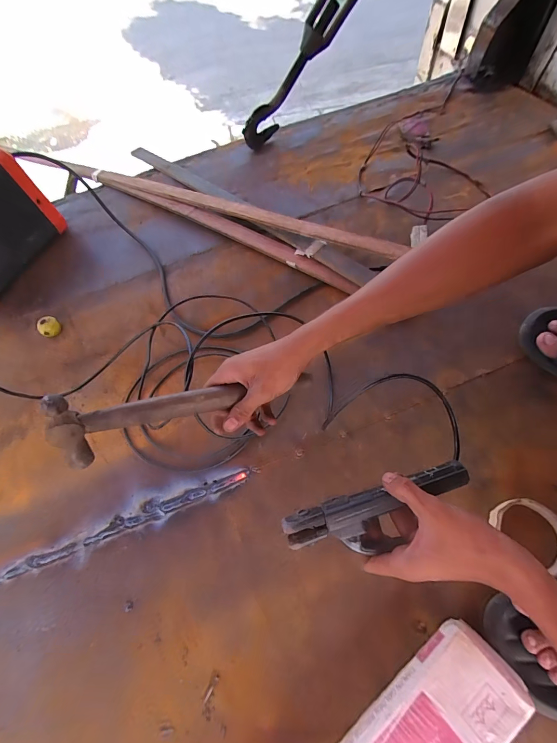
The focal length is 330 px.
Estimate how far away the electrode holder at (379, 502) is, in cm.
33.2
